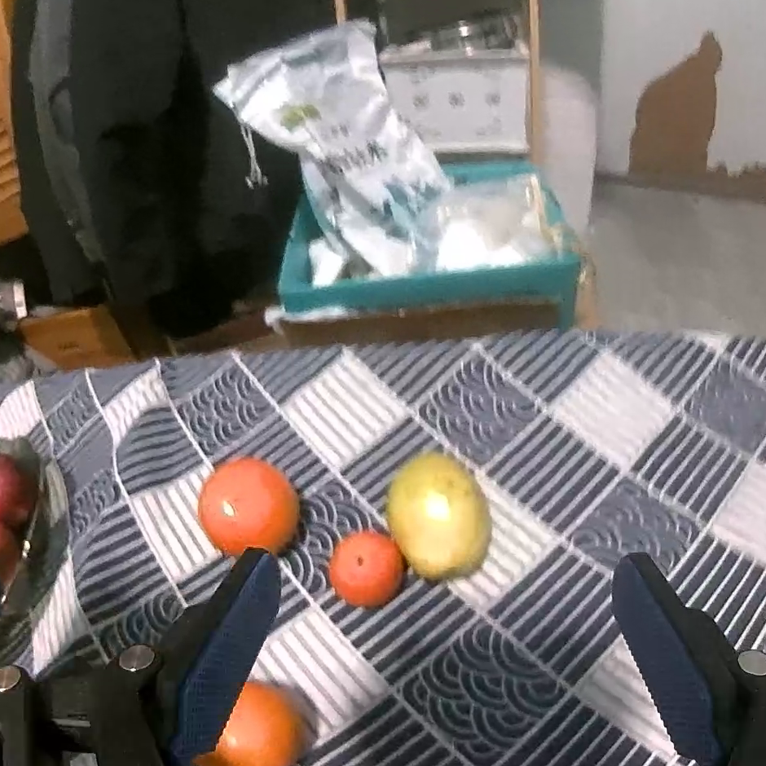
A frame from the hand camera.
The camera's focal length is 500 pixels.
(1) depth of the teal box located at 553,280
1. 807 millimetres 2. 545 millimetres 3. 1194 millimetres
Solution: 2. 545 millimetres
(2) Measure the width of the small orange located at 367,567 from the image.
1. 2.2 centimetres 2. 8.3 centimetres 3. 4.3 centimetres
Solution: 3. 4.3 centimetres
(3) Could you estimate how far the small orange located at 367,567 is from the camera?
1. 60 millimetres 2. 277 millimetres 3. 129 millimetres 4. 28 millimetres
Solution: 2. 277 millimetres
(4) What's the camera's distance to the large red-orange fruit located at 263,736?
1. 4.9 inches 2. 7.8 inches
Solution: 2. 7.8 inches
